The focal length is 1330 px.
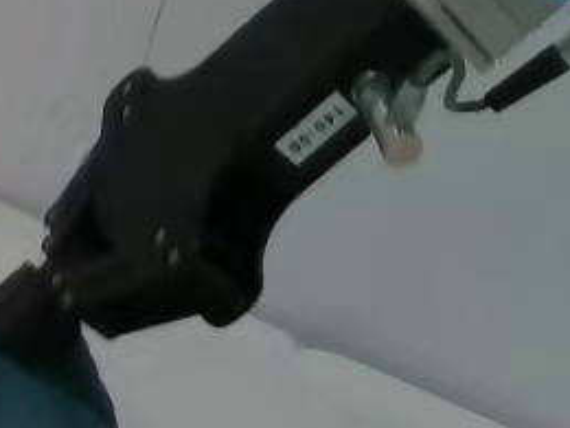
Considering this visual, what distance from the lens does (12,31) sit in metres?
0.999

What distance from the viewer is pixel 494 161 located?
0.805m

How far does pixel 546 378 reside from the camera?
790 millimetres

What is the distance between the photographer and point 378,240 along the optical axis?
84.7 cm

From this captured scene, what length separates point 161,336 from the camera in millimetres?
788

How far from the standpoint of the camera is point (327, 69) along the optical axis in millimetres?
366

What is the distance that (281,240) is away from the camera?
2.905ft

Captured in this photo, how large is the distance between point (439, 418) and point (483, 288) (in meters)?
0.086

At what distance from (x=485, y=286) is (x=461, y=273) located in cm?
1.8

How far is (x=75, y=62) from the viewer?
97.1cm

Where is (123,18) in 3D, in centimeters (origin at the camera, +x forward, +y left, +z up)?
(94.8, 11.4, 13.9)

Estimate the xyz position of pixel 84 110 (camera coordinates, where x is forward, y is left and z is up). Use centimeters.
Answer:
(96.8, 14.4, 7.4)

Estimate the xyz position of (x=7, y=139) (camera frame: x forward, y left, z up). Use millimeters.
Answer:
(1004, 205, 56)

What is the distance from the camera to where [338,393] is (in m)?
0.771
